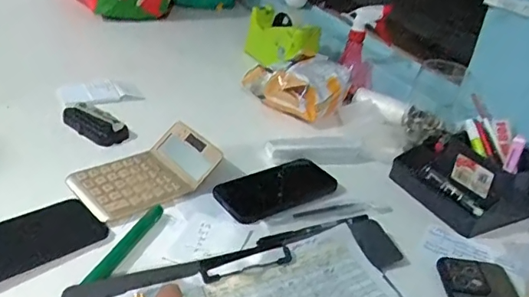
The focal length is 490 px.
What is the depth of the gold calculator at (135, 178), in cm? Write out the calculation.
Endpoints: (86, 207), (214, 144)
Physical size ≈ 17.7 cm
Size in pixels = √((214 - 86)² + (207 - 144)²) = 143 px
Distance = focal length × physical size / size in pixels = 490 × 17.7 / 143 = 60.7 cm
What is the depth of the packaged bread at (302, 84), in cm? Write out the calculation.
Endpoints: (255, 65), (343, 101)
Physical size ≈ 16.4 cm
Size in pixels = √((343 - 255)² + (101 - 65)²) = 95 px
Distance = focal length × physical size / size in pixels = 490 × 16.4 / 95 = 84.6 cm
